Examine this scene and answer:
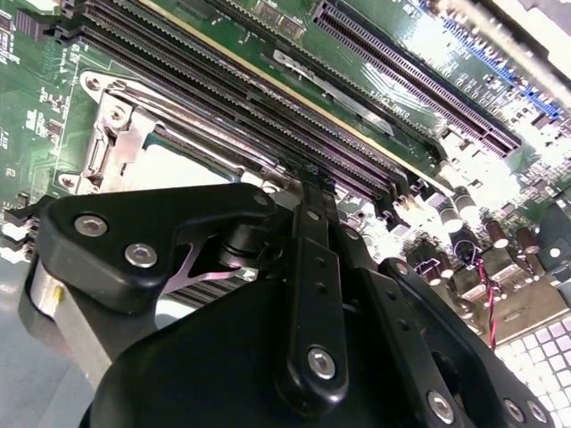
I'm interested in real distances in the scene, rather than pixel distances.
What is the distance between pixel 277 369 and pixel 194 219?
1.70 inches

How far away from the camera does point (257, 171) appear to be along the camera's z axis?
153 millimetres

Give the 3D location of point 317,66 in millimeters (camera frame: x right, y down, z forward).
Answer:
(12, -51, 123)

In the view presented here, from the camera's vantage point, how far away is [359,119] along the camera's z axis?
123 mm

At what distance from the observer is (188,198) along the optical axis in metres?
0.096

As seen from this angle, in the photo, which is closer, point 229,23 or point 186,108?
point 229,23

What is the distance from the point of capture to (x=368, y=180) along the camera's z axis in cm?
15.6

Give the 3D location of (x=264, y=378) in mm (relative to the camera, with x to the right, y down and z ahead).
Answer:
(-3, 29, 62)

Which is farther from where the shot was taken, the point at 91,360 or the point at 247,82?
the point at 247,82

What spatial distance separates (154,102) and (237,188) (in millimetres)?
53

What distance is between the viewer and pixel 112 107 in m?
0.134

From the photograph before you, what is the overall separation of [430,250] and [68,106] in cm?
17.4

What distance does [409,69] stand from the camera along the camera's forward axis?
11.5 cm

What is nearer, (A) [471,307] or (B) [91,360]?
(B) [91,360]

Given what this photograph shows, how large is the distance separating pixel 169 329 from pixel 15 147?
0.474ft

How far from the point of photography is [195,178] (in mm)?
153

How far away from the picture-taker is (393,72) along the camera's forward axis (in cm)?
11.6

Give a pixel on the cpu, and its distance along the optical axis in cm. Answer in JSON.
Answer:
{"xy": [182, 165], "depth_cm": 14.7}
